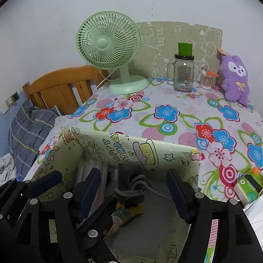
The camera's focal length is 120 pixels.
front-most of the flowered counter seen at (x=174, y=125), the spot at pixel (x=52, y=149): spot at pixel (x=52, y=149)
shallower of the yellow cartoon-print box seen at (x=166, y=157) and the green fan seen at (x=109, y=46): yellow cartoon-print box
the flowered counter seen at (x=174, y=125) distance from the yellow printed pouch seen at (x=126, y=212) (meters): 0.231
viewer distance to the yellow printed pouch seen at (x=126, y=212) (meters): 0.139
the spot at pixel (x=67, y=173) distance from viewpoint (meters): 0.179
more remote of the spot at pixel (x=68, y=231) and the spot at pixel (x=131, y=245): spot at pixel (x=131, y=245)
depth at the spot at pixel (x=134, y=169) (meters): 0.134
